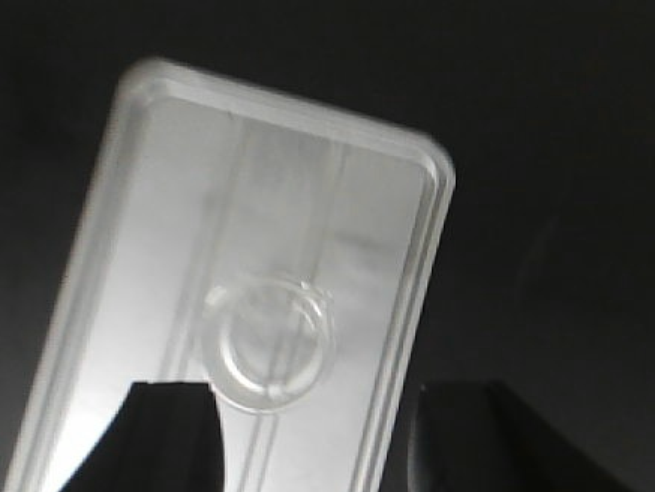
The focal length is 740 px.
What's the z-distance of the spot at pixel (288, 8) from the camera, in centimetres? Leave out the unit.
34.8
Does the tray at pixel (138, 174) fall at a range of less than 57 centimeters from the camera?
yes
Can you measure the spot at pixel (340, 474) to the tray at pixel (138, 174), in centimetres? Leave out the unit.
16.0
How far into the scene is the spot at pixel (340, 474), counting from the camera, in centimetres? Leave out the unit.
32.1
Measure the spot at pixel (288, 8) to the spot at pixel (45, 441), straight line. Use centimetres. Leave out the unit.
22.3
